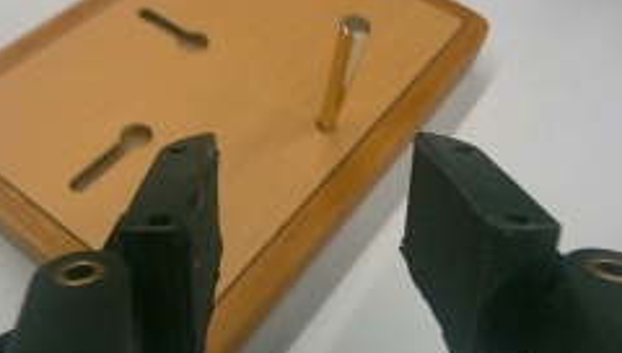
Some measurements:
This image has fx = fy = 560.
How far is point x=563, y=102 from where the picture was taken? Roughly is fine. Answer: Around 25 cm
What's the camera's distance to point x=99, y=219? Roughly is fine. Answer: Around 16 cm
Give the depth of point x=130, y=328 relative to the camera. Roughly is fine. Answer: Around 7 cm
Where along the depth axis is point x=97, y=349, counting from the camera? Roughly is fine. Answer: Around 6 cm
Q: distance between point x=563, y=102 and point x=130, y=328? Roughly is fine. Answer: Around 22 cm
